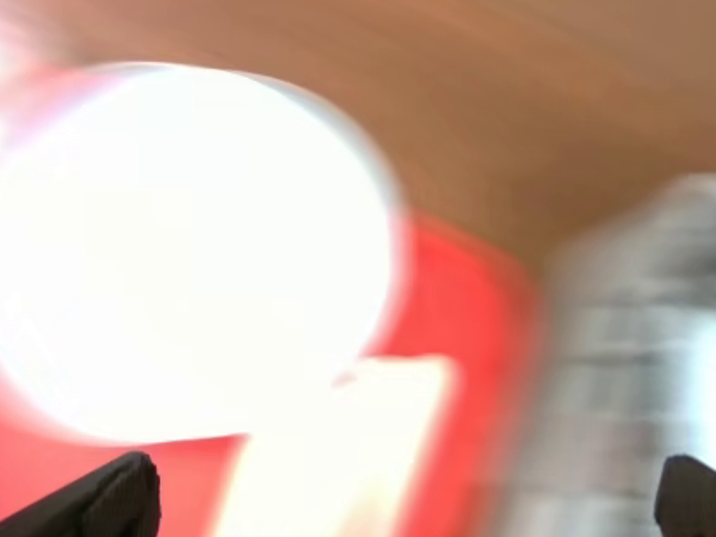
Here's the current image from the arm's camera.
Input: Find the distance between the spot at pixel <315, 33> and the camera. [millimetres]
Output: 360 mm.
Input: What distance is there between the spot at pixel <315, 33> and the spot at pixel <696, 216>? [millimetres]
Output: Close to 249 mm.
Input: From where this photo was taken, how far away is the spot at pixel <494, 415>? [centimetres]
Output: Roughly 28.4 cm from the viewpoint.
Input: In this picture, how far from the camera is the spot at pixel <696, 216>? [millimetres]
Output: Depth: 247 mm.
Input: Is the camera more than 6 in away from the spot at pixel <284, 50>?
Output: Yep
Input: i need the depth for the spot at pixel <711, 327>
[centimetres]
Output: The camera is 28.9 cm from the spot at pixel <711, 327>.
